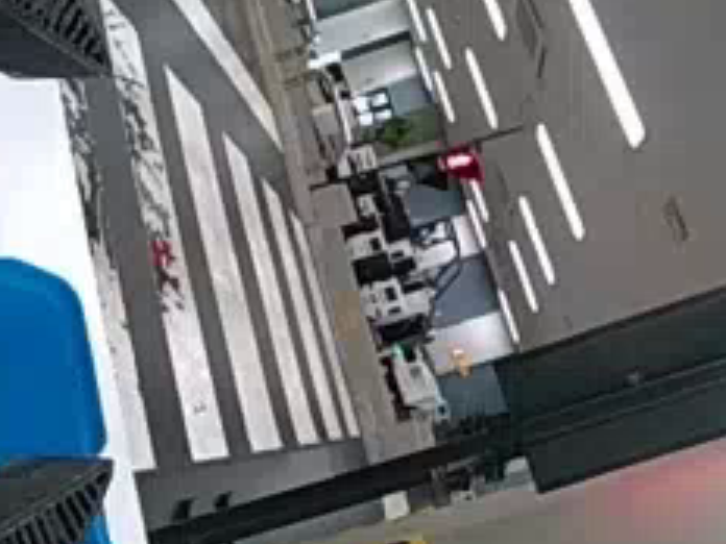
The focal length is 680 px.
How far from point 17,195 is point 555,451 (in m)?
1.414

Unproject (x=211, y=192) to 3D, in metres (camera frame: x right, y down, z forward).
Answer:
(-0.908, -0.478, 4.052)

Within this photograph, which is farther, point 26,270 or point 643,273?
point 643,273

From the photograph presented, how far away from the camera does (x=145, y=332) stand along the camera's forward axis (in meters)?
2.560

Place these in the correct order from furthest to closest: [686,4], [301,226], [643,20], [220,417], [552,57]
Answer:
1. [301,226]
2. [552,57]
3. [643,20]
4. [686,4]
5. [220,417]

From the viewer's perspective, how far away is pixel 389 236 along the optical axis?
28.079ft

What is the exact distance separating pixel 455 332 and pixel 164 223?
6.243 metres

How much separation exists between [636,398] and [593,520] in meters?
0.830

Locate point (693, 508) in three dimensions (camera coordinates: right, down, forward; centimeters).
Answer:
(105.5, 75.7, 217.9)

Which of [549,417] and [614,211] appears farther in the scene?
[614,211]

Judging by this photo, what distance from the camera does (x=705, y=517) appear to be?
7.113 ft

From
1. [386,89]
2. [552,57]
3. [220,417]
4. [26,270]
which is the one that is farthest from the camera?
[386,89]

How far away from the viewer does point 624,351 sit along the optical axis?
1688 mm

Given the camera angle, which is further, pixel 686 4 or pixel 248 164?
pixel 248 164

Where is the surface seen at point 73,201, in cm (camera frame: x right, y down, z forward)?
(-29.2, -7.1, 68.0)

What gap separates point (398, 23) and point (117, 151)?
5870mm

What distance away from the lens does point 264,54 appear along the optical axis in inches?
288.92

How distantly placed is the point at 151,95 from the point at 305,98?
4.643 metres

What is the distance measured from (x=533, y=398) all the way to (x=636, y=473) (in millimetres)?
859

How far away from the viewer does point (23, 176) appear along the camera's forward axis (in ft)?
1.975

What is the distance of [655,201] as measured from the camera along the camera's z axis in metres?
4.602

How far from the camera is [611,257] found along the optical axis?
19.452ft

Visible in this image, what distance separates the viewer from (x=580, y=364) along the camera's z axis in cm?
169.8
